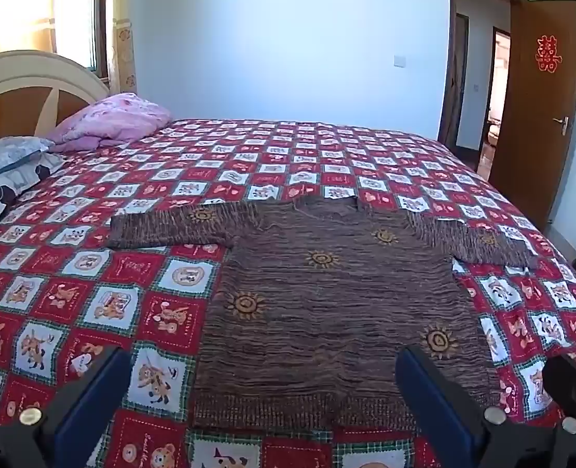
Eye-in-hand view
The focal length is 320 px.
> in the picture how much farther away point [362, 91] is than point [494, 373]
around 1959 mm
> Tell me the distance from the camera to point [378, 67].
around 2183 mm
> Camera-to-point [150, 106] range?
around 1473 mm
> What distance is point [329, 347] from the camera at?
around 366 mm
